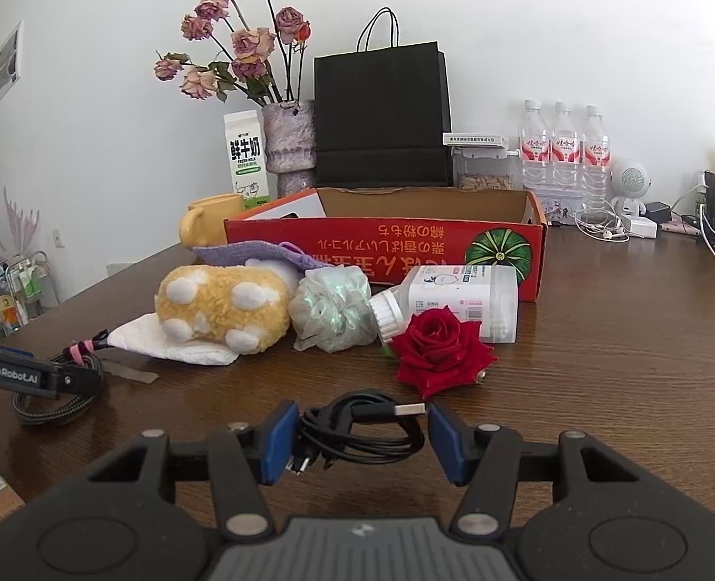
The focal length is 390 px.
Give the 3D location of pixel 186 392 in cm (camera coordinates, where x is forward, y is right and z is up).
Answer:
(23.9, -11.5, -6.7)

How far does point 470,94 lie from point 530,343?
2.033ft

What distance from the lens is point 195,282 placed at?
0.254 metres

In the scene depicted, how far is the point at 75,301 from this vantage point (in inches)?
17.49

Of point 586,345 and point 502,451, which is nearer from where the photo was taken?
point 502,451

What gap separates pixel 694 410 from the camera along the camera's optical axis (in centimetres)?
16.7

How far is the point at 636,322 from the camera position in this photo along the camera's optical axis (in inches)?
10.79

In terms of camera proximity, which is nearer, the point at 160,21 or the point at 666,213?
the point at 666,213

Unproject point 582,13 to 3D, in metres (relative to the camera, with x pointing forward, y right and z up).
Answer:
(0.541, 0.443, 0.567)

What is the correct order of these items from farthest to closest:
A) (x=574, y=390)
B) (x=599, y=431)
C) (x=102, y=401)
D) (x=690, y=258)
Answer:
(x=690, y=258)
(x=102, y=401)
(x=574, y=390)
(x=599, y=431)

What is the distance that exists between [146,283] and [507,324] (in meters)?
0.447

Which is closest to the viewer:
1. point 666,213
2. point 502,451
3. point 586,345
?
point 502,451

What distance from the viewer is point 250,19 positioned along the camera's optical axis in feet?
2.539

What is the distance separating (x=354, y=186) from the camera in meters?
0.735

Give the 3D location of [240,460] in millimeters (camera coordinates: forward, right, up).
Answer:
(75, -25, -36)

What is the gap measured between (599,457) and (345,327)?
0.203 m

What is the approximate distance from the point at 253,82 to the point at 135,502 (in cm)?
82.2

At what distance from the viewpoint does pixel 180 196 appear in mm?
1031

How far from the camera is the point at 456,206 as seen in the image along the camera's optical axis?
53.2cm

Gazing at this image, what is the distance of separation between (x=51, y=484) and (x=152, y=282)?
352mm

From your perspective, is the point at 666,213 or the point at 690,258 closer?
the point at 690,258

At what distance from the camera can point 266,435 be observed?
99 mm

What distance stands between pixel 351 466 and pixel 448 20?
816mm
